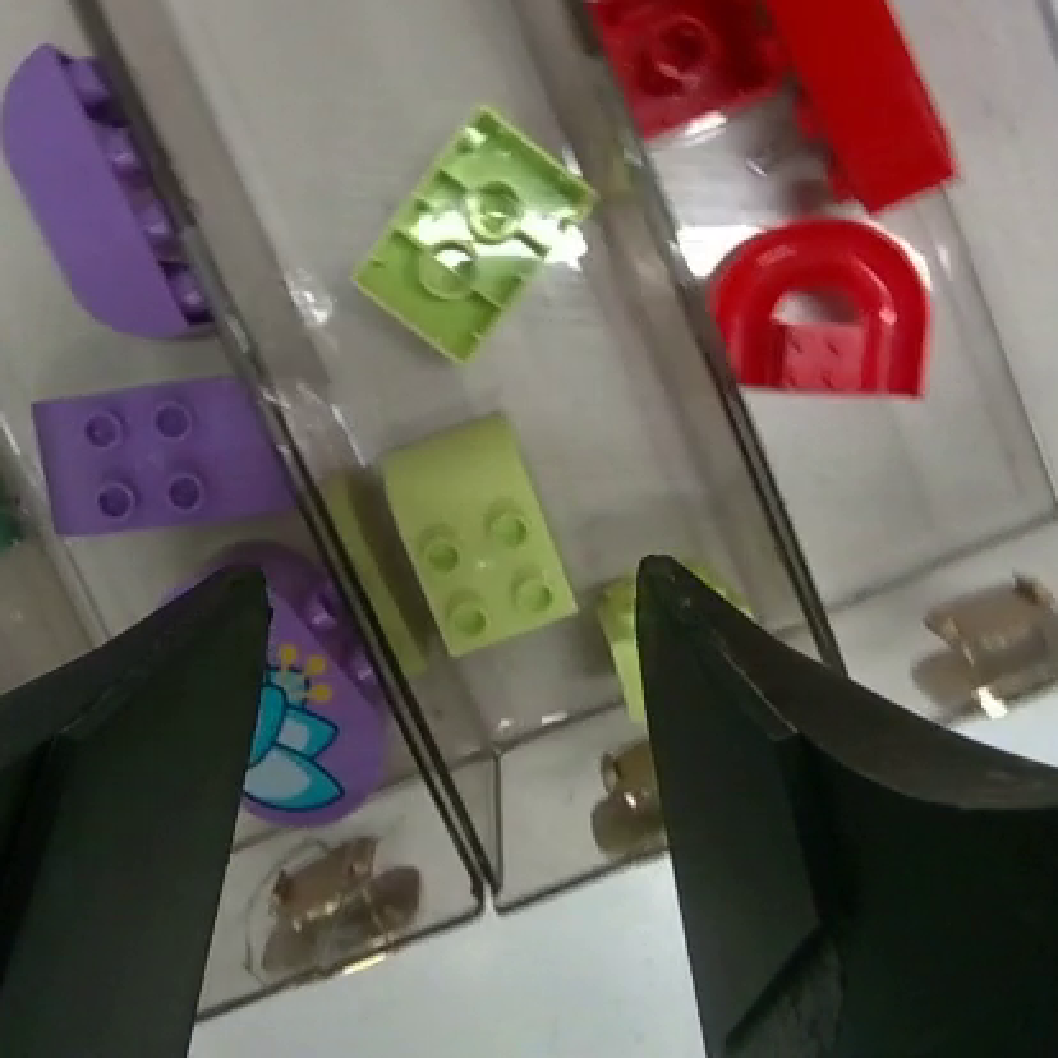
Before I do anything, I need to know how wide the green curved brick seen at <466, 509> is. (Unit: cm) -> 3.0 cm
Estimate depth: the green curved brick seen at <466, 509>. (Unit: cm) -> 22.5 cm
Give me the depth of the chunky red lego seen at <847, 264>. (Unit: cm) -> 21.9 cm
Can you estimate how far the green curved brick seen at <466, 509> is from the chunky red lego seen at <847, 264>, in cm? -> 9.9 cm
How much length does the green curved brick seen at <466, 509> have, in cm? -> 4.7 cm
